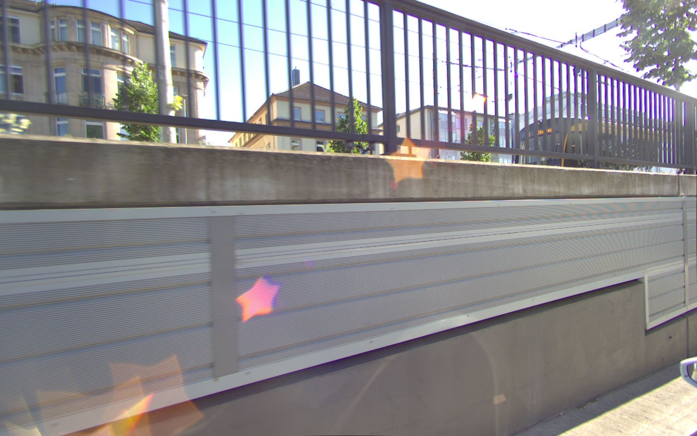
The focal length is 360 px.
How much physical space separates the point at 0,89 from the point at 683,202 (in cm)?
594

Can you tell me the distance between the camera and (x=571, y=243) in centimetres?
295

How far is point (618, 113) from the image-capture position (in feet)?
12.6

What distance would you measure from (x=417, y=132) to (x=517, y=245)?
1095mm

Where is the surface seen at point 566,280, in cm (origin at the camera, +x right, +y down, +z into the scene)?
(174, 47, 289)

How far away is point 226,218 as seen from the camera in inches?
58.7

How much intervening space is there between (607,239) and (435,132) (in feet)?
6.88

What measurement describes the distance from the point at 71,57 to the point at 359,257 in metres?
1.49

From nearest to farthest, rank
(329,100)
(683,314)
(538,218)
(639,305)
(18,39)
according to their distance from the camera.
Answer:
1. (18,39)
2. (329,100)
3. (538,218)
4. (639,305)
5. (683,314)

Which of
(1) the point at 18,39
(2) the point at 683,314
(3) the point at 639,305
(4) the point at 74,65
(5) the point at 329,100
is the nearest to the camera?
(1) the point at 18,39

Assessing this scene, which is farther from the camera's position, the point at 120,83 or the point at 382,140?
the point at 382,140

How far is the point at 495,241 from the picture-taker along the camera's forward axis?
2.44 meters

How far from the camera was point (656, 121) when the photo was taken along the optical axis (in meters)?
4.31

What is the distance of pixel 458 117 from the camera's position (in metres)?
2.57

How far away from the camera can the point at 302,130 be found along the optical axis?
1.94 meters

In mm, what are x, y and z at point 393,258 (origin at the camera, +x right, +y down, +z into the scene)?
(236, 203, 2004)

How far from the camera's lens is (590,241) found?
3085 millimetres

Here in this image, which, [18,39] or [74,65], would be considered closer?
[18,39]

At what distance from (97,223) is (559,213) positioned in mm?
3011

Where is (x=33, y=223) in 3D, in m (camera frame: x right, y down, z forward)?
(-1.10, 0.01, 1.24)

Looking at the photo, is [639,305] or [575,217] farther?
[639,305]

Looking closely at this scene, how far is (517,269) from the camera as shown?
258cm

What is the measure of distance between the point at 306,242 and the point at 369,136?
31.0 inches
